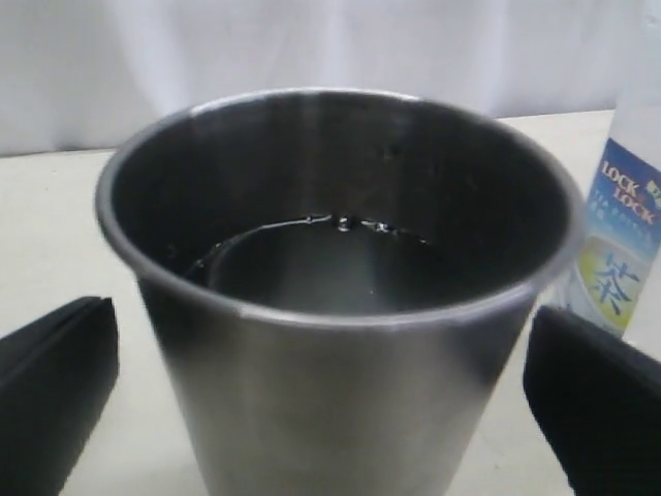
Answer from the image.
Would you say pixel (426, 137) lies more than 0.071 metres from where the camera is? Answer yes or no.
Yes.
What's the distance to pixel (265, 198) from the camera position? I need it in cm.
14.3 centimetres.
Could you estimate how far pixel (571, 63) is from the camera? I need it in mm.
504 millimetres.
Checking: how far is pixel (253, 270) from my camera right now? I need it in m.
0.141 metres.
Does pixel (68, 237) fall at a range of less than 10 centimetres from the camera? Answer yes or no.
No.
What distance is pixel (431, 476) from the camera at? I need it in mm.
105 millimetres.
